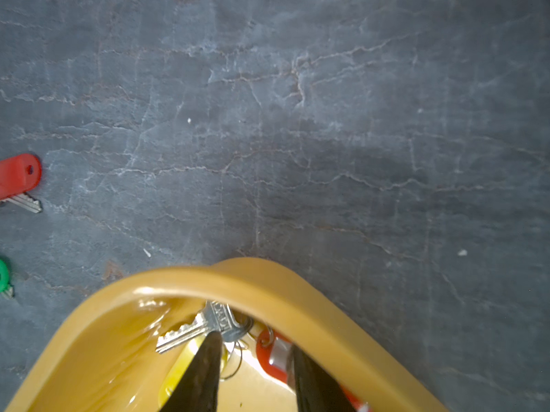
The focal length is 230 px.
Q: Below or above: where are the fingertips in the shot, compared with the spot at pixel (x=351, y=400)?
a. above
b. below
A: a
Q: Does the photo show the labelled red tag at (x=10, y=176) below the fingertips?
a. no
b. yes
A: a
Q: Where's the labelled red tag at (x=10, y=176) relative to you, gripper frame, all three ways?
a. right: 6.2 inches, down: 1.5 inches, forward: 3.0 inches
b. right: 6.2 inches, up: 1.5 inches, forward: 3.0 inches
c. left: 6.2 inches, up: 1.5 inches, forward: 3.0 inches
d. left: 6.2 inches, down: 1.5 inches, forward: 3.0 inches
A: c
